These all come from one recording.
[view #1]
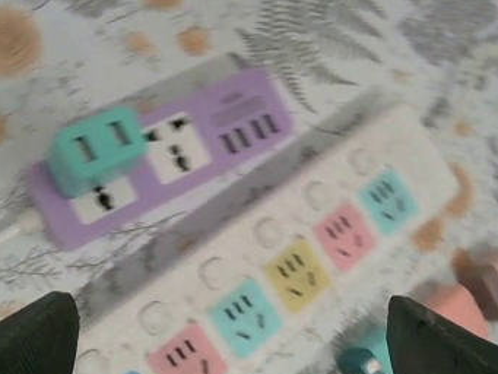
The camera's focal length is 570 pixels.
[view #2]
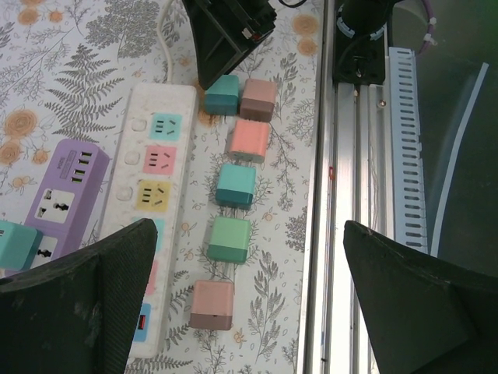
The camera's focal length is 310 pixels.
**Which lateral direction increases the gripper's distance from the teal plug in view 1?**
right

